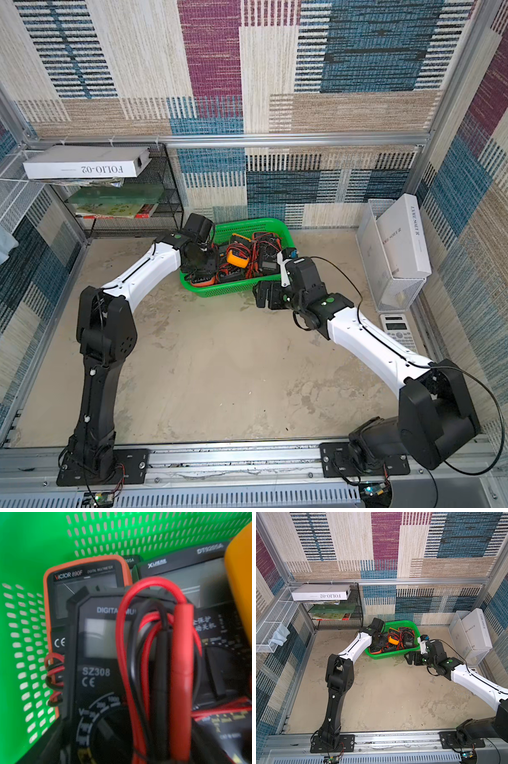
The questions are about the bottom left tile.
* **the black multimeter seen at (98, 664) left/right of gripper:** Left.
